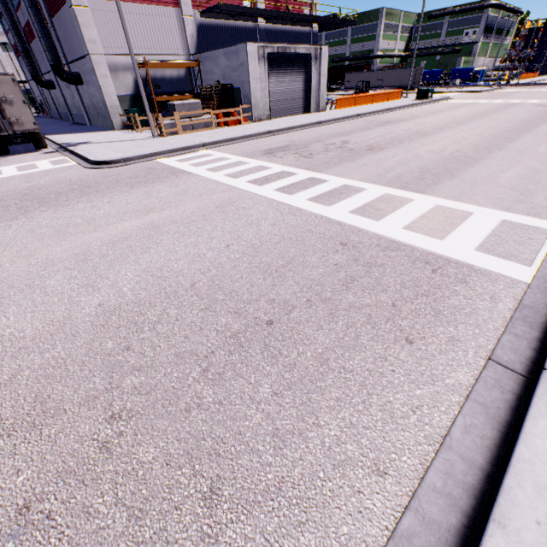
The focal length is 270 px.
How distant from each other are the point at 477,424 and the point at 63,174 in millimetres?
15448

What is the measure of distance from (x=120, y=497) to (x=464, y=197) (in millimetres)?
8988

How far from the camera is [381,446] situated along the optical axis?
2.48 meters

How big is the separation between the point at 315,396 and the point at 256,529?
1201 millimetres

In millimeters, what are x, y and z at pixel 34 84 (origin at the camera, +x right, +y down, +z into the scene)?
(-36684, -29072, 42000)

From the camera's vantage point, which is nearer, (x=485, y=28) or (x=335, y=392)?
(x=335, y=392)

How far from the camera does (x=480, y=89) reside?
42531 mm

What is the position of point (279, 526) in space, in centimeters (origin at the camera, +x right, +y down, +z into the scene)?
(4, 192, 207)

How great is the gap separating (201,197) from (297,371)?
22.3 feet

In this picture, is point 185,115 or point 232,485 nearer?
point 232,485

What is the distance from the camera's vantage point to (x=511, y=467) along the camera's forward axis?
2.06 metres

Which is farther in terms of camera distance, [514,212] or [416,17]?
[416,17]

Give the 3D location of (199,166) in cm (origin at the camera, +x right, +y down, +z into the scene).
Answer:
(-318, -462, 1177)

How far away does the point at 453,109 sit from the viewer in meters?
24.0

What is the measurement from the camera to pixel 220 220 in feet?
22.5

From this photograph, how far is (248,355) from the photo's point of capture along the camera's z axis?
133 inches

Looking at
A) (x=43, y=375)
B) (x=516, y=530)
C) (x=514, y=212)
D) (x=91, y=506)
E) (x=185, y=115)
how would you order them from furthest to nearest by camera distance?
(x=185, y=115), (x=514, y=212), (x=43, y=375), (x=91, y=506), (x=516, y=530)

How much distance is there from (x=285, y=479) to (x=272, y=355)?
1.29 metres

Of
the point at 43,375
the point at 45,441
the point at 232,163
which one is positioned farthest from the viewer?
the point at 232,163

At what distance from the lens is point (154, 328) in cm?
387

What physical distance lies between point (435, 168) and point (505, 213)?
3956mm

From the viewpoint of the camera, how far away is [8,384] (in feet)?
10.6

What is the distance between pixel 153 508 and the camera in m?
2.20
